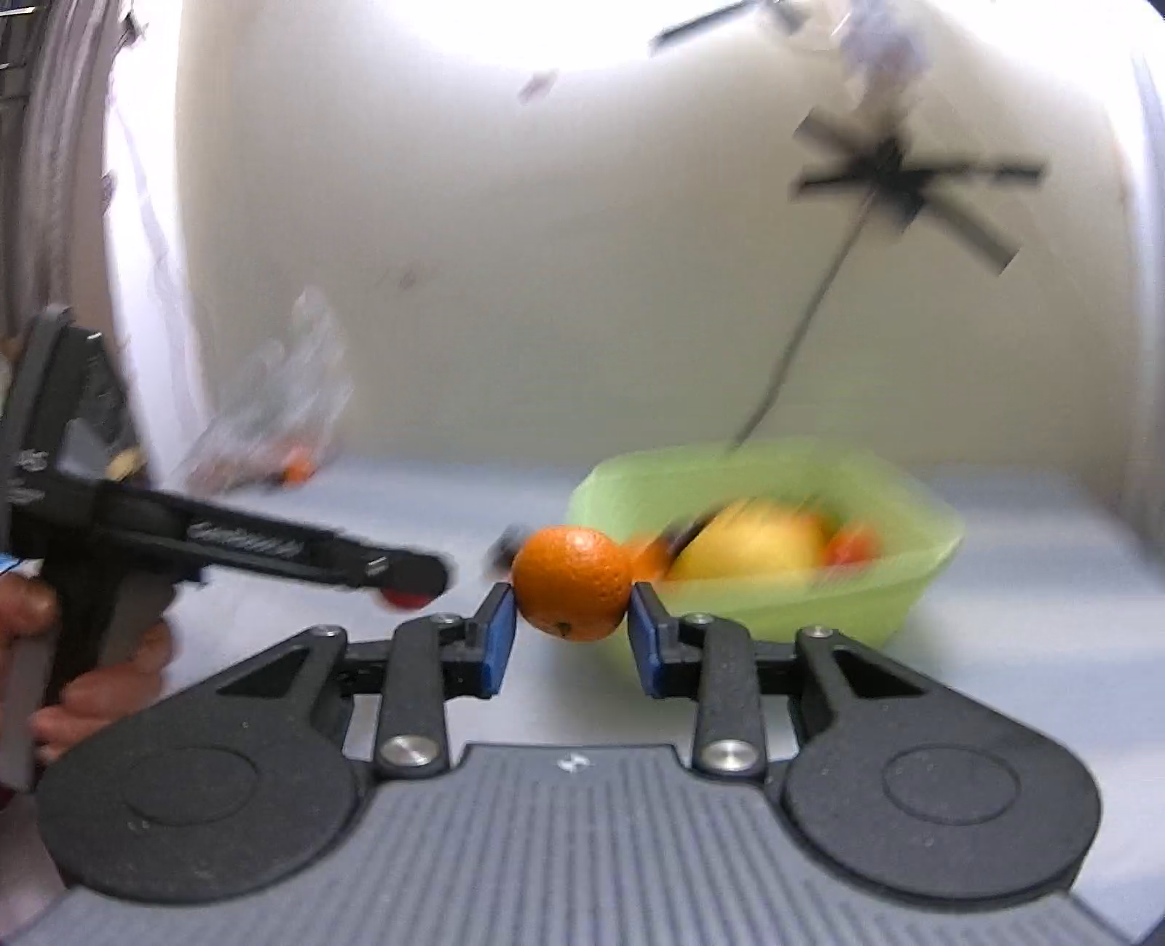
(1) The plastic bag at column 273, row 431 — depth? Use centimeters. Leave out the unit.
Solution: 62.5
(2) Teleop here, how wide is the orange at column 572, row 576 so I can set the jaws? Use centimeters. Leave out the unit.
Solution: 3.1
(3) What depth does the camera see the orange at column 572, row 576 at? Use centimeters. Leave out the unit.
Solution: 13.6
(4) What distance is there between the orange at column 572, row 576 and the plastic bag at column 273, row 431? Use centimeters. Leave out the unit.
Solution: 62.8
